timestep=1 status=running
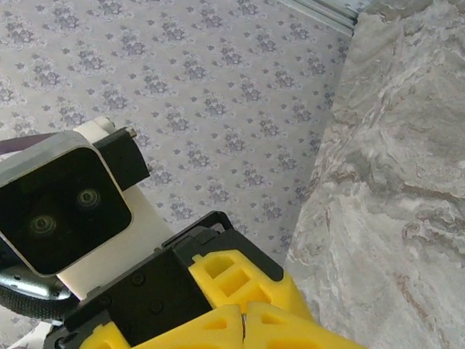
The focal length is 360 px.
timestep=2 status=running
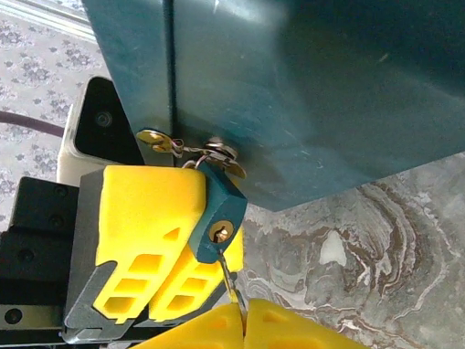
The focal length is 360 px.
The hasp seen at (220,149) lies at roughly 4 in from the camera.
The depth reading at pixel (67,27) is 29 in.
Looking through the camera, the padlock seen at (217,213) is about 4 in away.
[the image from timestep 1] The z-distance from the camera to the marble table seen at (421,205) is 17 in.
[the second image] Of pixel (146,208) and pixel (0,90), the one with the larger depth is pixel (0,90).
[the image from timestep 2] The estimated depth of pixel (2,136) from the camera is 26 in.
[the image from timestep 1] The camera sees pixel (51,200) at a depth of 5 in.
